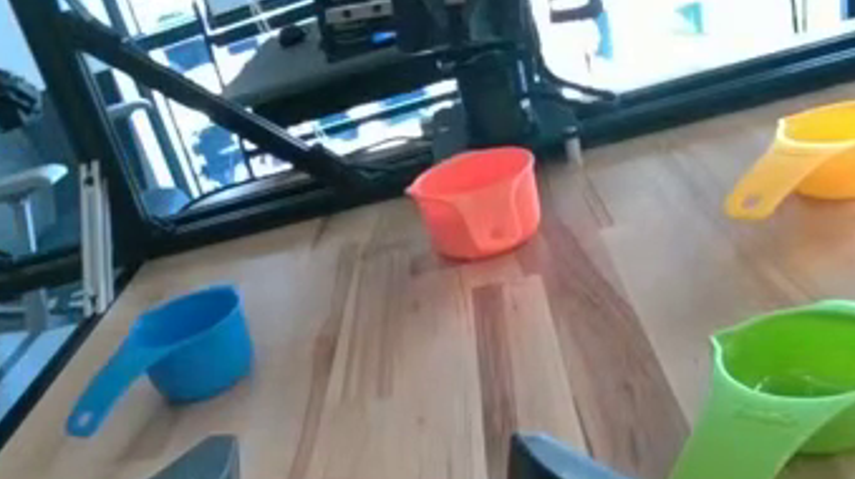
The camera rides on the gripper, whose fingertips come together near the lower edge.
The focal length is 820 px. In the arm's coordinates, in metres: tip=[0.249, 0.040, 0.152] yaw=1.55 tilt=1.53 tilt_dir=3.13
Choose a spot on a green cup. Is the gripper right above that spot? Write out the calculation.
Green cup: pixel (808, 374)
Where the gripper would land: below the picture
Gap right in the picture ≈ 0.165 m
Gap up in the picture ≈ 0.211 m
Picture right, in the arm's axes = (cos(yaw), sin(yaw)) = (cos(1.55), sin(1.55)) = (0.021, 1.000)
Picture up, in the arm's axes = (-sin(yaw), cos(yaw)) = (-1.000, 0.021)
Move = gap right · picture right + gap up · picture up = 0.165 · (0.021, 1.000) + 0.211 · (-1.000, 0.021) = (-0.208, 0.169) m
Goal = tip + move = (0.249, 0.040) + (-0.208, 0.169) = (0.041, 0.209) m
Length of the move = √((-0.208)² + 0.169²) = 0.268 m
Lined up (within 0.02 m)? 0.268 ≥ 0.02, so no
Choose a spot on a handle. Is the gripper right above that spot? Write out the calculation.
Handle: pixel (134, 359)
Where the gripper would land: below the picture
Gap right in the picture ≈ -0.151 m
Gap up in the picture ≈ 0.351 m
Picture right, in the arm's axes = (cos(yaw), sin(yaw)) = (cos(1.55), sin(1.55)) = (0.021, 1.000)
Picture up, in the arm's axes = (-sin(yaw), cos(yaw)) = (-1.000, 0.021)
Move = gap right · picture right + gap up · picture up = -0.151 · (0.021, 1.000) + 0.351 · (-1.000, 0.021) = (-0.354, -0.144) m
Goal = tip + move = (0.249, 0.040) + (-0.354, -0.144) = (-0.105, -0.104) m
Length of the move = √((-0.354)² + (-0.144)²) = 0.382 m
Lined up (within 0.02 m)? 0.382 ≥ 0.02, so no
